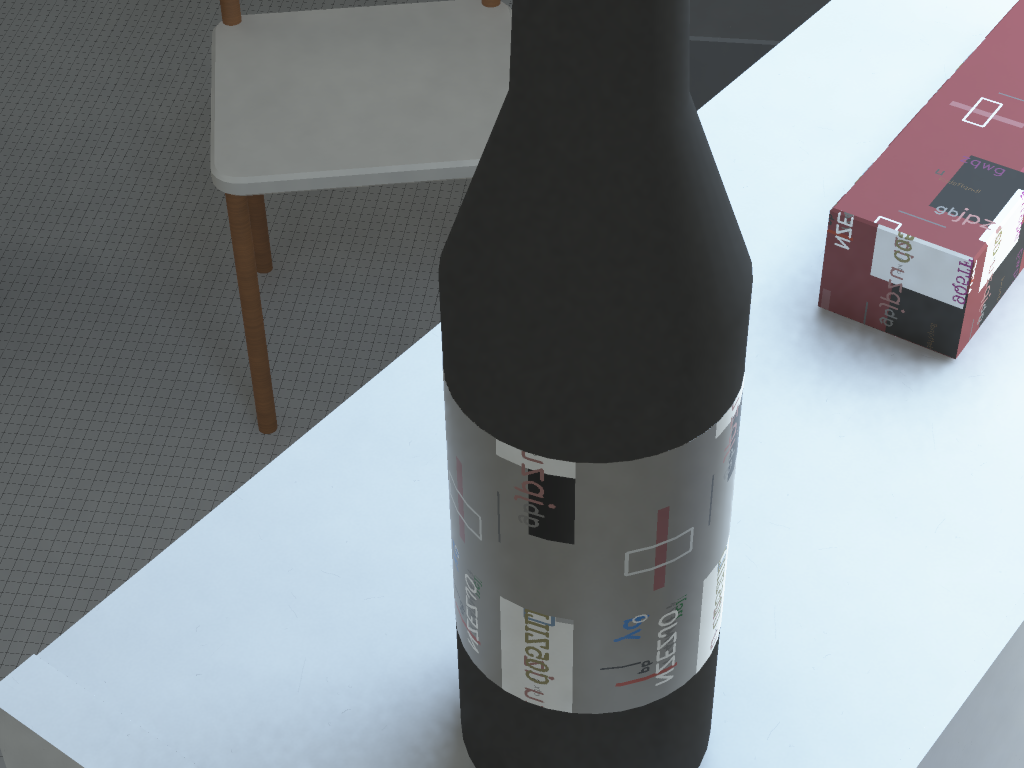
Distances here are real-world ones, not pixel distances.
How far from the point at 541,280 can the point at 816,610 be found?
0.177 metres

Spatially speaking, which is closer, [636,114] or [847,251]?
[636,114]

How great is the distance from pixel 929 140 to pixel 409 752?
9.85 inches

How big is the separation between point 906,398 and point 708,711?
142 mm

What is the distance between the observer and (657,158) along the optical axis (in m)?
0.322

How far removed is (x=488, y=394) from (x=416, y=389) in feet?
0.622

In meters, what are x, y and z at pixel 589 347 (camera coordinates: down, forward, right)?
(-0.007, 0.332, 0.014)

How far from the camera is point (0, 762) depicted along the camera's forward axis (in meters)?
2.304

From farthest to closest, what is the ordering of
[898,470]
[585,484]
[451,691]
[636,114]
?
[898,470] > [451,691] > [585,484] > [636,114]

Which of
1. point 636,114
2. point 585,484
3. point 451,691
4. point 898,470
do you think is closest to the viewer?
point 636,114

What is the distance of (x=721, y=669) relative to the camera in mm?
459

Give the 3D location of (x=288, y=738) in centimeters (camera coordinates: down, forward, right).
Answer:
(8.5, 44.5, -5.3)

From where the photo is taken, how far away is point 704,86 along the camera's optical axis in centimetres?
254.4

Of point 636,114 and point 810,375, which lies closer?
point 636,114

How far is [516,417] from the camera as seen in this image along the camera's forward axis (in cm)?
34.7

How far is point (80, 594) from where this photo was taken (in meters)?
2.508

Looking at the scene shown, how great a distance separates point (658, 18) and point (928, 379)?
0.257 meters

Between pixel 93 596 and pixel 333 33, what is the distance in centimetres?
86.8

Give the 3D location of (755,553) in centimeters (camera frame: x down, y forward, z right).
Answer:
(4.4, 48.8, 6.4)

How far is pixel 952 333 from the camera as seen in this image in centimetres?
53.8

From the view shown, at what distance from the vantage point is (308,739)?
445 mm

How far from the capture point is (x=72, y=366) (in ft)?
9.364
